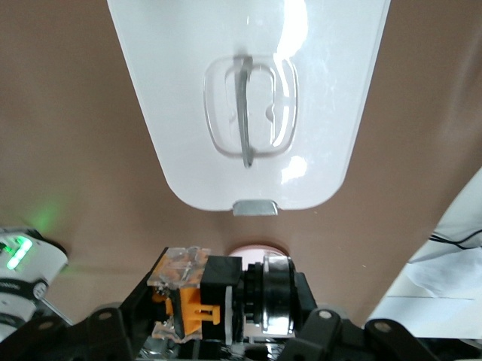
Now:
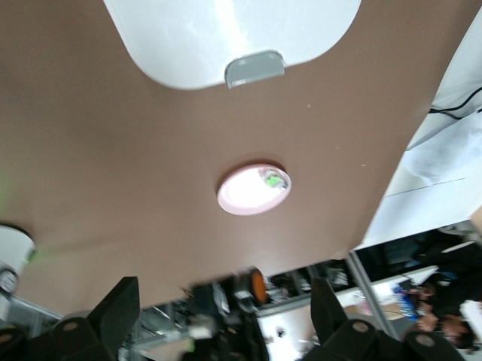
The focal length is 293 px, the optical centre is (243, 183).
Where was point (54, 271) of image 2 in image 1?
[76, 284]
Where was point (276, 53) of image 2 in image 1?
[272, 201]
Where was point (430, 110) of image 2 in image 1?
[431, 237]
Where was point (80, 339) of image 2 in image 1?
on the gripper
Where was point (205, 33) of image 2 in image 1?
[221, 183]
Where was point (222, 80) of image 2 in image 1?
[229, 209]
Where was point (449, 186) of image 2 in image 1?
[457, 302]
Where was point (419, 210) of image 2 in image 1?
[424, 316]
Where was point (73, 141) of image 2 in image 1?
[119, 199]
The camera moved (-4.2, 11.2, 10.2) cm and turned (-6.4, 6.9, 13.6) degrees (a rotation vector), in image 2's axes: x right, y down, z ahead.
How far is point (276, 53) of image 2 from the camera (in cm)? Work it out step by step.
In image 1: (272, 201)
Lens distortion: small
Corrected for the turn = (272, 201) rotated by (6.4, -6.9, -13.6) degrees = (236, 165)
Shift in y = 165 - 53 = 112 px
Pixels from centre = 165 - 183 = -18 px
Depth = (focal length · move down - pixels from centre · move ahead) / shift = (293 · 11.2 - (-18) · 10.2) / 112 = (3281.6 - (-183.6)) / 112 = 3465.2 / 112 = 30.9 cm
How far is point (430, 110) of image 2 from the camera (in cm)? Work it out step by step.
In image 1: (431, 237)
Lens distortion: small
Corrected for the turn = (431, 237) rotated by (6.4, -6.9, -13.6) degrees = (387, 163)
Shift in y = 163 - 110 = 53 px
Pixels from centre = 163 - 183 = -20 px
Depth = (focal length · move down - pixels from centre · move ahead) / shift = (293 · 11.2 - (-20) · 10.2) / 53 = (3281.6 - (-204)) / 53 = 3485.6 / 53 = 65.8 cm
